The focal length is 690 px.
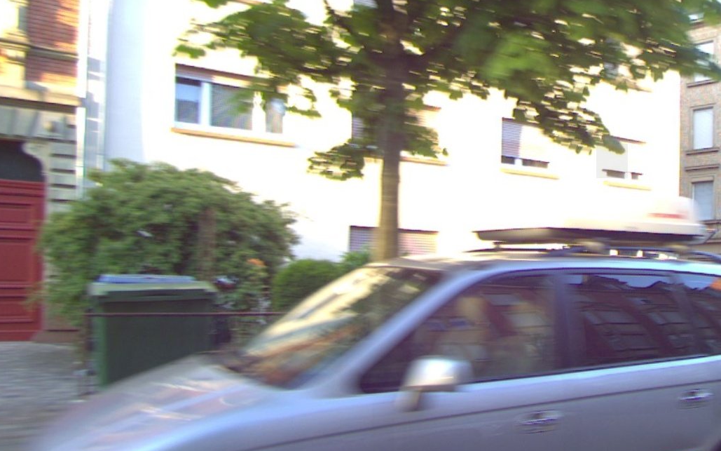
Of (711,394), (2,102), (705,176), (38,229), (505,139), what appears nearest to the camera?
(711,394)

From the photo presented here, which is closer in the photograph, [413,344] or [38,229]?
[413,344]

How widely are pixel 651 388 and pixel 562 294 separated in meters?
0.71

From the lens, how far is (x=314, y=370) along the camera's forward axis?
10.4ft

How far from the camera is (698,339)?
12.3 feet

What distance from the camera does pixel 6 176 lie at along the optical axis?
13930mm

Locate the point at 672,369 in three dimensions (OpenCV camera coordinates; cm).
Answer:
(175, 77, 361)

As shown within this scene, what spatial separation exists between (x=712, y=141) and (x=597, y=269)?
109 feet

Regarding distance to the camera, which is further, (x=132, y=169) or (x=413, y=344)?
(x=132, y=169)

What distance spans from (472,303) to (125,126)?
37.7ft

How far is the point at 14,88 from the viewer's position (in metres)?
13.7

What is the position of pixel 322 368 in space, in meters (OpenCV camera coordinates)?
(-0.15, 0.59, 3.01)

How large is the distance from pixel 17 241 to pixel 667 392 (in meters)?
13.1

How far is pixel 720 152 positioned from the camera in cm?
3229

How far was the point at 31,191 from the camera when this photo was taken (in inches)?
554

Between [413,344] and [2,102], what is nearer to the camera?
[413,344]

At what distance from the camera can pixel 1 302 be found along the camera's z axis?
1381cm

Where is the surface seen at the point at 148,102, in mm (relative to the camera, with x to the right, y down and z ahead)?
(-4008, -2262, 14554)

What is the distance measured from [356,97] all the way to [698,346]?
124 inches

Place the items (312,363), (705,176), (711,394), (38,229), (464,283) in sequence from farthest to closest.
1. (705,176)
2. (38,229)
3. (711,394)
4. (464,283)
5. (312,363)

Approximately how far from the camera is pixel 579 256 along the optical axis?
3827 mm

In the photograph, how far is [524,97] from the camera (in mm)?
4427

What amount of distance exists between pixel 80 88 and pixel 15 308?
4.09m
